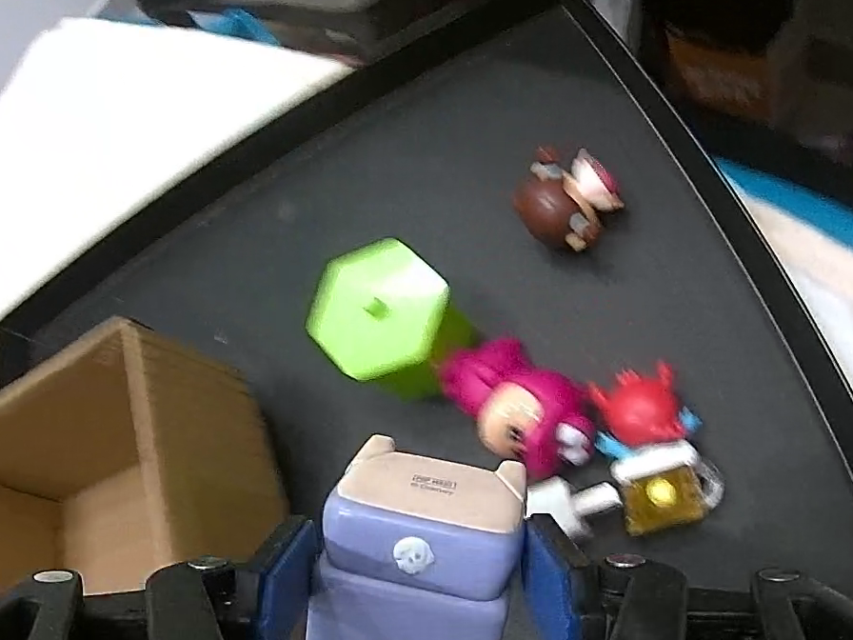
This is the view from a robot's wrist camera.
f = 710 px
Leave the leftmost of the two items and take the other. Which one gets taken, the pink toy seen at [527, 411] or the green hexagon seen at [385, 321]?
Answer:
The pink toy.
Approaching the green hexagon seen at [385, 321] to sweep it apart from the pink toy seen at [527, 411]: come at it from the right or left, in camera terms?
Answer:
Right.
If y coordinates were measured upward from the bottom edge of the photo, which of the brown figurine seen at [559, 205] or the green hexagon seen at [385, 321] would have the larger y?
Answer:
The brown figurine.
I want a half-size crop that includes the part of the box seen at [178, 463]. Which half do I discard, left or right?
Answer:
Right.
